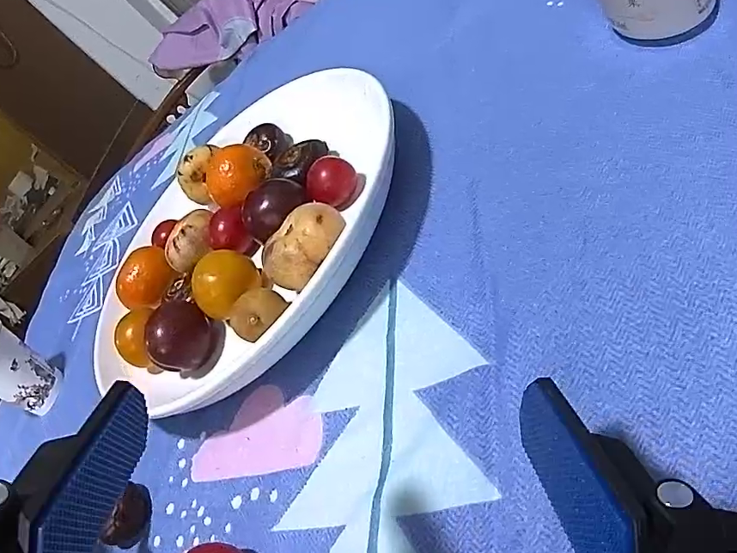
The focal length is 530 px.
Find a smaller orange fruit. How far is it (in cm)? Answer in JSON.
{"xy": [239, 167], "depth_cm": 33.1}
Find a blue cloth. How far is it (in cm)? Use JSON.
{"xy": [673, 233], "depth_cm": 16.1}
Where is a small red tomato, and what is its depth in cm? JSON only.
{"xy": [330, 182], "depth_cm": 27.9}
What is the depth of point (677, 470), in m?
0.12
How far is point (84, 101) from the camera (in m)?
1.34
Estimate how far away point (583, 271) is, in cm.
18.0
